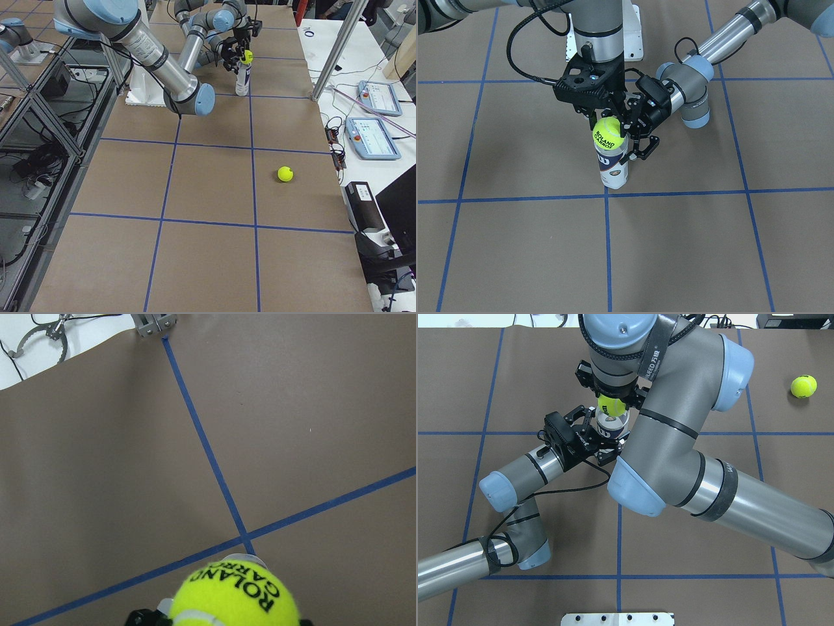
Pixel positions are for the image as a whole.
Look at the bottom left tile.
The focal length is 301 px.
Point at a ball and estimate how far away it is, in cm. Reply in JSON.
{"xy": [236, 600], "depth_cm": 13.7}
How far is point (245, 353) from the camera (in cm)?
47.9
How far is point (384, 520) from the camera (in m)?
0.39
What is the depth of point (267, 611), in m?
0.13
